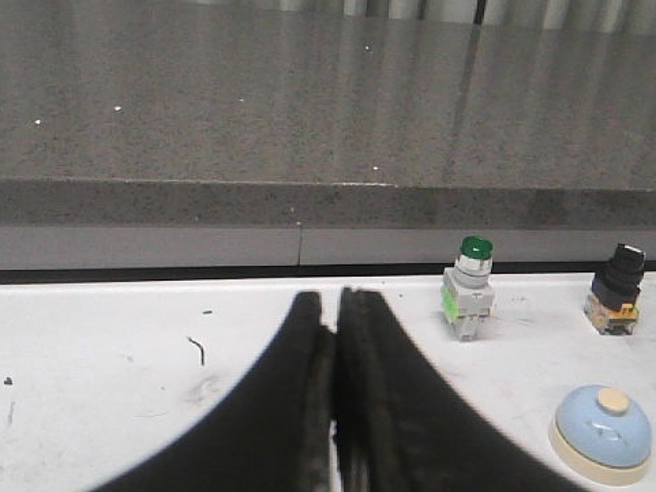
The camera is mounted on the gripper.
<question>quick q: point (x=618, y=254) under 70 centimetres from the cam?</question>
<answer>yes</answer>
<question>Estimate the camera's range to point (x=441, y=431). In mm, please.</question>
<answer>~76 millimetres</answer>
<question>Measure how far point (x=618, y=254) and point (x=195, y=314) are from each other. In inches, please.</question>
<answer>~13.6 inches</answer>
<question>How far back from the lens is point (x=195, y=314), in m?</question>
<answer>~0.540 metres</answer>
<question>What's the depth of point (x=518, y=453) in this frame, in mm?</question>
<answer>~72 millimetres</answer>
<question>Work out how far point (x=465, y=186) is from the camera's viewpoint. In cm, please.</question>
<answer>~56.8 centimetres</answer>
